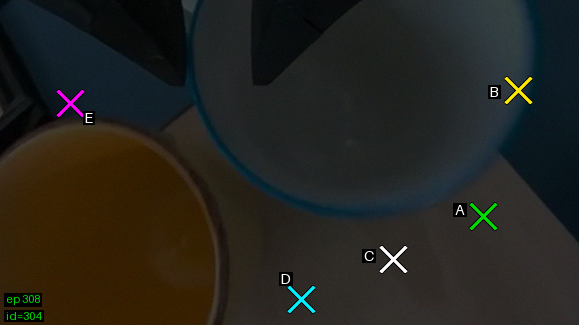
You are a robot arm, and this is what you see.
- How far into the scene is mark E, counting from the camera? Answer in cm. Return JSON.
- {"estimate_cm": 29.9}
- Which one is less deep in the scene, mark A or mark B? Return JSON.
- {"estimate": "mark B"}
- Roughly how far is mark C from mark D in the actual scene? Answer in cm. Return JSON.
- {"estimate_cm": 4.9}
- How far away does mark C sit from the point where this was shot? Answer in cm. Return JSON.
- {"estimate_cm": 21.6}
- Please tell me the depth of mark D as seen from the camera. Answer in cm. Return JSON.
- {"estimate_cm": 22.2}
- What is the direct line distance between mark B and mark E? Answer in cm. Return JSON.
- {"estimate_cm": 29.3}
